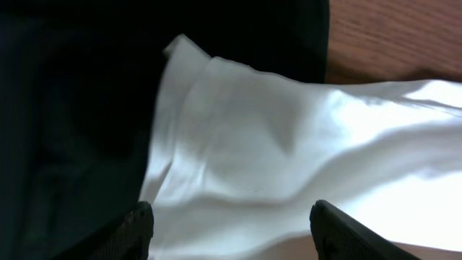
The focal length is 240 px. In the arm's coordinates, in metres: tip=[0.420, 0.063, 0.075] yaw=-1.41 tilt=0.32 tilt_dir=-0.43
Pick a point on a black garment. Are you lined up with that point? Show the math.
Black garment: at (60, 110)
Where the gripper would land: (212, 158)
Offset right in the image ≈ -0.088 m
Offset up in the image ≈ 0.036 m
Image right, in the arm's axes = (cos(yaw), sin(yaw)) = (cos(-1.41), sin(-1.41)) = (0.160, -0.987)
Image up, in the arm's axes = (-sin(yaw), cos(yaw)) = (0.987, 0.160)
Move = offset right × image right + offset up × image up = -0.088 × (0.160, -0.987) + 0.036 × (0.987, 0.160) = (0.021, 0.093) m
New position = tip + move = (0.420, 0.063) + (0.021, 0.093) = (0.441, 0.156) m
Distance to move = √(0.021² + 0.093²) = 0.095 m
Lined up (within 0.02 m)? 0.095 ≥ 0.02, so no
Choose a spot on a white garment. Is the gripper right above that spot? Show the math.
White garment: at (271, 143)
Where the gripper would land: (212, 158)
Offset right in the image ≈ 0.043 m
Offset up in the image ≈ 0.009 m
Image right, in the arm's axes = (cos(yaw), sin(yaw)) = (cos(-1.41), sin(-1.41)) = (0.160, -0.987)
Image up, in the arm's axes = (-sin(yaw), cos(yaw)) = (0.987, 0.160)
Move = offset right × image right + offset up × image up = 0.043 × (0.160, -0.987) + 0.009 × (0.987, 0.160) = (0.016, -0.041) m
New position = tip + move = (0.420, 0.063) + (0.016, -0.041) = (0.436, 0.022) m
Distance to move = √(0.016² + (-0.041)²) = 0.044 m
Lined up (within 0.02 m)? 0.044 ≥ 0.02, so no
